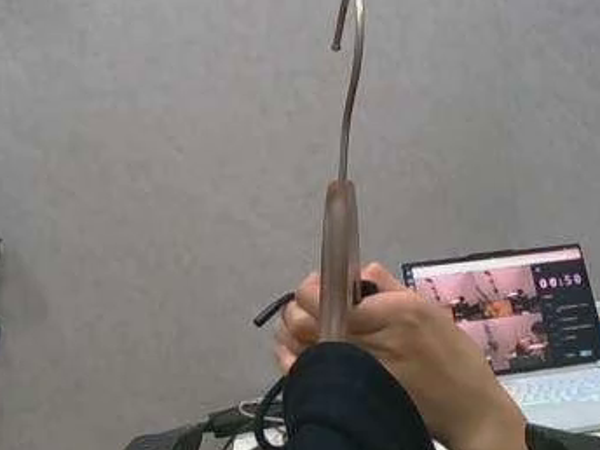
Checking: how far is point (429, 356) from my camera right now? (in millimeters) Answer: Approximately 404 millimeters.
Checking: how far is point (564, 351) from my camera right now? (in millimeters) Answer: Approximately 1219 millimeters.
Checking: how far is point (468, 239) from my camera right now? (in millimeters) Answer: Approximately 1451 millimeters.
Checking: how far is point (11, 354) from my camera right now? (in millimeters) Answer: Approximately 1410 millimeters.
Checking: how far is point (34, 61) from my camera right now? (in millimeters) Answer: Approximately 1414 millimeters.
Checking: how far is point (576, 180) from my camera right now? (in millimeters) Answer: Approximately 1460 millimeters.
